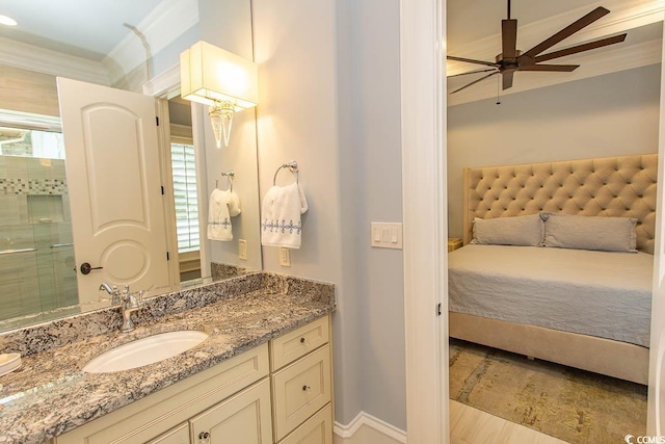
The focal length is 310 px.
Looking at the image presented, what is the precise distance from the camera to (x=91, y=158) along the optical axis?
1199 millimetres

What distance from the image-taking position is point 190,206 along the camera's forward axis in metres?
1.54

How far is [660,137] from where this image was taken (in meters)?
0.70

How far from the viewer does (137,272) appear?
1.33m

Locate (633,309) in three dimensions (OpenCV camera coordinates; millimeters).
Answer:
(1861, 540, 1918)

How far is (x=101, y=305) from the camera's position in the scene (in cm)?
120

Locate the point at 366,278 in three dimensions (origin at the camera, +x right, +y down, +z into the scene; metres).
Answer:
(0.16, 0.27, 1.48)

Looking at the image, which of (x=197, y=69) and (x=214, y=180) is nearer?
(x=197, y=69)

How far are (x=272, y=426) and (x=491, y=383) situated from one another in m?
1.70

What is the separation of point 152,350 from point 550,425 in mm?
2104

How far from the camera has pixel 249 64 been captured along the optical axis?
1601 millimetres

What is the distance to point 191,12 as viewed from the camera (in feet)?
4.94

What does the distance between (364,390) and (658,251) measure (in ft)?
4.15

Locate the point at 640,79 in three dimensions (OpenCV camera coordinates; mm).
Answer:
(3057, -1412, 3076)

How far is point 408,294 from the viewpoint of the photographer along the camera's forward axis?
4.38 feet

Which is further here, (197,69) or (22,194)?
(197,69)

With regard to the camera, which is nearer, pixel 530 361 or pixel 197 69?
pixel 197 69

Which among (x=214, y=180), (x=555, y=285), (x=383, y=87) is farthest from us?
(x=555, y=285)

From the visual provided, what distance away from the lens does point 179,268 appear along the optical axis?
1.48m

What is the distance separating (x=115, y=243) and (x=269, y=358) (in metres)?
0.80

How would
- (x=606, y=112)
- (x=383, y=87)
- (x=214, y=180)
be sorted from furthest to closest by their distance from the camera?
(x=606, y=112) > (x=214, y=180) > (x=383, y=87)

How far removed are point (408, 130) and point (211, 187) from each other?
3.43ft

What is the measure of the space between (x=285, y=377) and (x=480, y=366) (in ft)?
5.96
